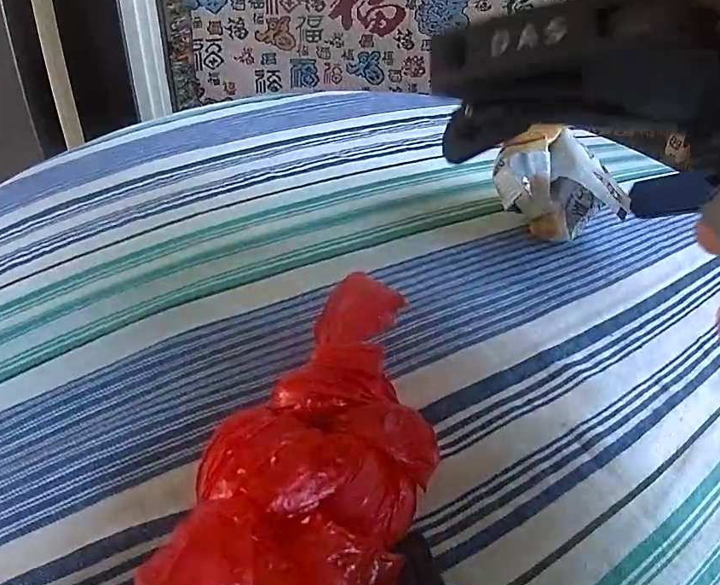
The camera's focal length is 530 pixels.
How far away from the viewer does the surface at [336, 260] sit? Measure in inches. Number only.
8.4
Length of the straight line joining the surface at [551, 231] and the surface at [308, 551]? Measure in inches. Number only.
7.3
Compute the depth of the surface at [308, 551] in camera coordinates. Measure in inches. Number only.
3.5
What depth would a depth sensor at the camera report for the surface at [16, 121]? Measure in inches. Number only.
26.3
